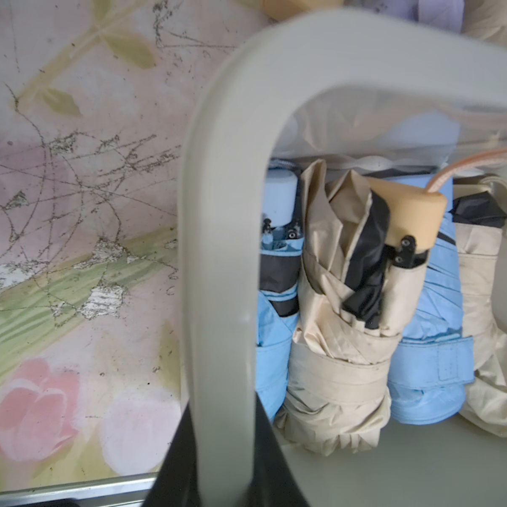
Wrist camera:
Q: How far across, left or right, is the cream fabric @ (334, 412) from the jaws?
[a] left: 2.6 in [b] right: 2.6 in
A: [b] right: 2.6 in
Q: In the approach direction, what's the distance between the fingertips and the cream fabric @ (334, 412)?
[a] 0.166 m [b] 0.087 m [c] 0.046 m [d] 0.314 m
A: [c] 0.046 m
